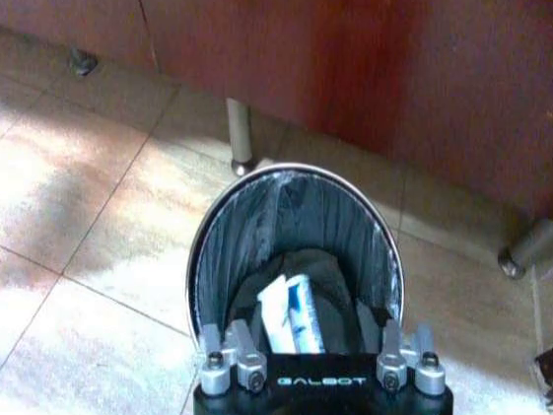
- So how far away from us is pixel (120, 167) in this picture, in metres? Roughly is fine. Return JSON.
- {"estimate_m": 0.73}
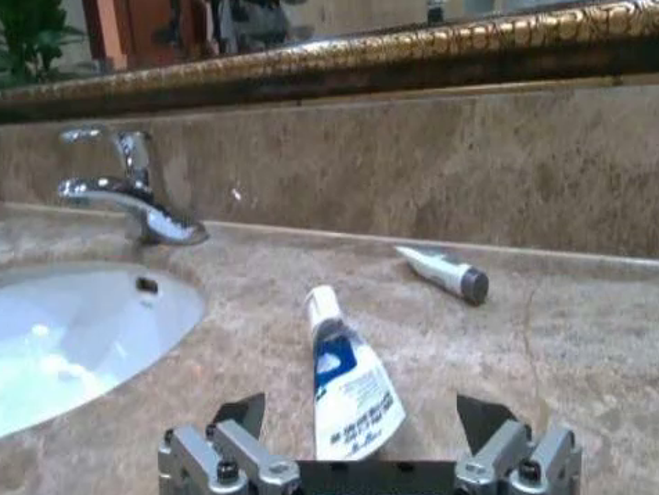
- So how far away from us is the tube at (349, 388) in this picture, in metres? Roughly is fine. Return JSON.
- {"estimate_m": 0.27}
